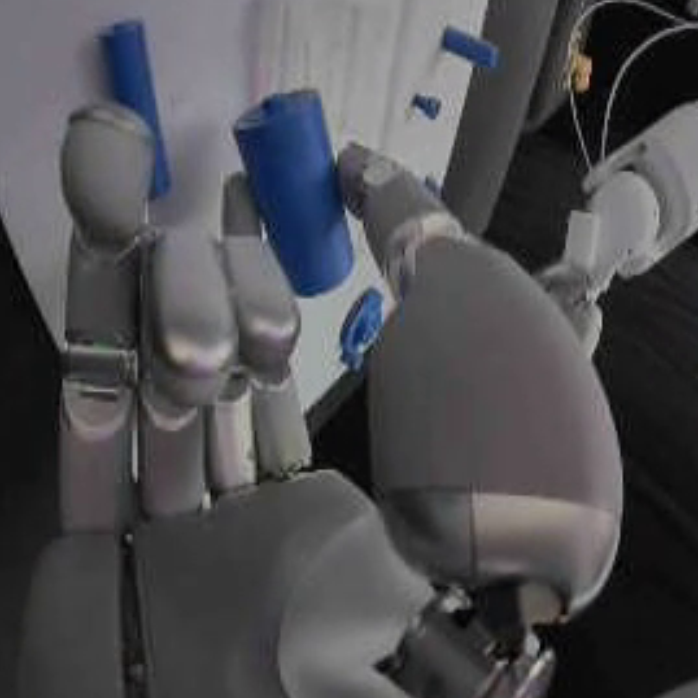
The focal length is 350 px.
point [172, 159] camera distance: 4.7 inches
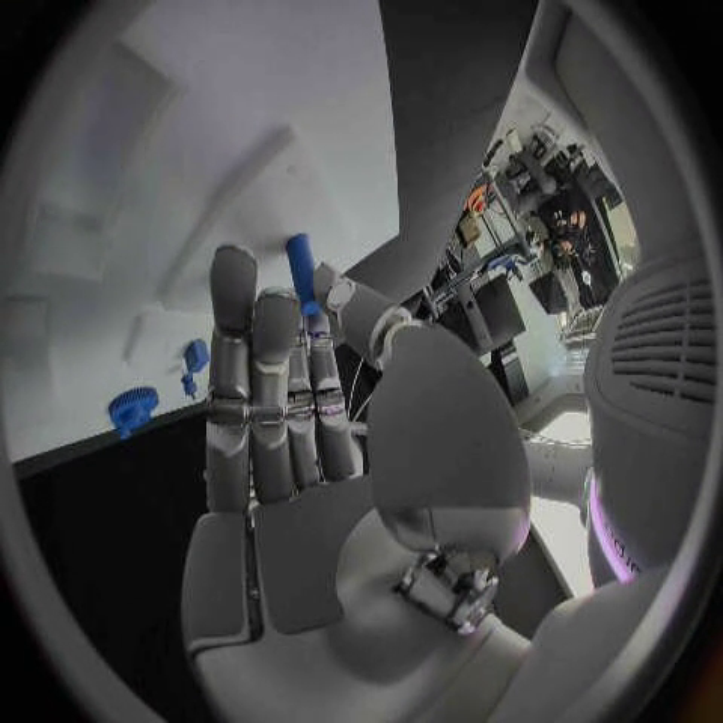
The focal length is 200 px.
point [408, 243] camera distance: 10.1 inches
